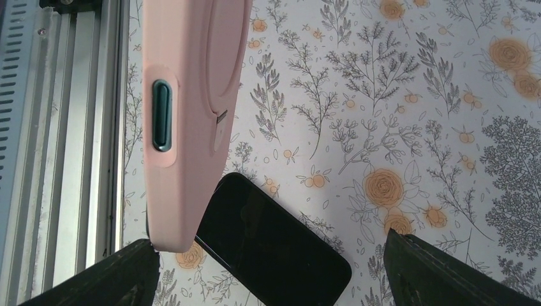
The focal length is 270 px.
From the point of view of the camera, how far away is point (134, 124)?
0.30m

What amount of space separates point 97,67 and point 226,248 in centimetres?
26.2

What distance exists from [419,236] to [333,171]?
0.10 meters

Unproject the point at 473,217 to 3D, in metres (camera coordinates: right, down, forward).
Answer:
(0.197, 0.061, 0.265)

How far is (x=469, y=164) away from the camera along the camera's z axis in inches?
10.99

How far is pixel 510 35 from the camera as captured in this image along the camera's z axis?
0.32 meters

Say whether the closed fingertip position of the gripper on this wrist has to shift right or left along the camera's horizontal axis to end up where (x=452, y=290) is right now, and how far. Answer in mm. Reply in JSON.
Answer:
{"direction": "right", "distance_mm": 42}

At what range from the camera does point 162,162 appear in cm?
7.6

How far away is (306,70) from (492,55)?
0.705 ft

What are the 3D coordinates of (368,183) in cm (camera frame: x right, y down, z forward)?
(9.8, 2.8, 27.7)

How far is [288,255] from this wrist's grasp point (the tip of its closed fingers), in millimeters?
168

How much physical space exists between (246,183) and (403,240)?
0.647 ft

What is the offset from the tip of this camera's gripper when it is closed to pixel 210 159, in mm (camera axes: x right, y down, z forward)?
(-25, -33, 10)

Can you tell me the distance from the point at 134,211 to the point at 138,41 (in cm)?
20.3

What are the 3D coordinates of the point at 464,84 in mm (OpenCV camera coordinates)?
(215, -79, 303)

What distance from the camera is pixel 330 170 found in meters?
0.28

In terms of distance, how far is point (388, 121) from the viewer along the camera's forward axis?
0.962ft

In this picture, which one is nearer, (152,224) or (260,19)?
(152,224)

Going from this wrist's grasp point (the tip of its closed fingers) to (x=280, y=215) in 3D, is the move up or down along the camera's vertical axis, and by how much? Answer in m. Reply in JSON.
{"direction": "down", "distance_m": 0.024}

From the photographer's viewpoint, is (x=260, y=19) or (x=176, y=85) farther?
(x=260, y=19)

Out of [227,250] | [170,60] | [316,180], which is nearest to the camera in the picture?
[170,60]

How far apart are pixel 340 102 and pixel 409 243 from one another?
0.23 metres

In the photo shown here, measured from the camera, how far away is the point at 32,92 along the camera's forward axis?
1.012 feet

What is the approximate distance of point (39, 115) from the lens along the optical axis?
0.987 ft

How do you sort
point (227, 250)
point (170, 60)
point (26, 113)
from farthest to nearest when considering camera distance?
point (26, 113), point (227, 250), point (170, 60)

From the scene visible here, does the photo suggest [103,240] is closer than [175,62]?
No

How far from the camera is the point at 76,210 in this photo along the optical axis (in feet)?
0.90
